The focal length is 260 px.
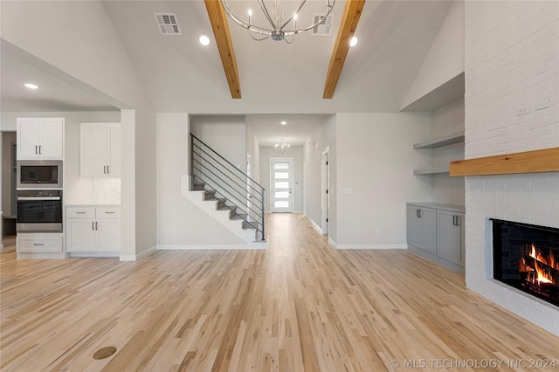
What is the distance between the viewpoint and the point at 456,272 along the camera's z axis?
12.5 ft

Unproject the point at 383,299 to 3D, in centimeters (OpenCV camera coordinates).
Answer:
(114, 126, 288)

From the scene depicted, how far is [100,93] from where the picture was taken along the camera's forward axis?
146 inches

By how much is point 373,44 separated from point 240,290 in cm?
411

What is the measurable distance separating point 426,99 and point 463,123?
75cm

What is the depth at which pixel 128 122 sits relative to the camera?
4484 millimetres

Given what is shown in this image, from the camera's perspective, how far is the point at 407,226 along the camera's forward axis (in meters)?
5.23

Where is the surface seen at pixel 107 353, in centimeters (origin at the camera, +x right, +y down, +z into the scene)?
(-131, 127, 199)

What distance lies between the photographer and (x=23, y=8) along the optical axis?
2498 millimetres

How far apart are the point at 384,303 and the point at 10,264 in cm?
580

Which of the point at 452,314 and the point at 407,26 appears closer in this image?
the point at 452,314

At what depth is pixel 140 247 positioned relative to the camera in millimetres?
4645

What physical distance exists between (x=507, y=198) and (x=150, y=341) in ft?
12.0

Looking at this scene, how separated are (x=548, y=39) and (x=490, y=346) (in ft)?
8.63

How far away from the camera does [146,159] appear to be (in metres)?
4.88

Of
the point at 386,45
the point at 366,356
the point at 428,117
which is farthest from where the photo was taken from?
the point at 428,117

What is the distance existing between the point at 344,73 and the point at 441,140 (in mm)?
1977

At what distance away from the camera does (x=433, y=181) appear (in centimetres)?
525

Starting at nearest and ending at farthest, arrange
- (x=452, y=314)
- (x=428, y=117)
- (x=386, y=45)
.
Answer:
1. (x=452, y=314)
2. (x=386, y=45)
3. (x=428, y=117)

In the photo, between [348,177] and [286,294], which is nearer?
[286,294]

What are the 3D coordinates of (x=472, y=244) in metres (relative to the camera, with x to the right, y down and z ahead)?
(2.35, 0.71, 3.18)

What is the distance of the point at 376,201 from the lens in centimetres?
530

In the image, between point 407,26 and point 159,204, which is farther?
point 159,204
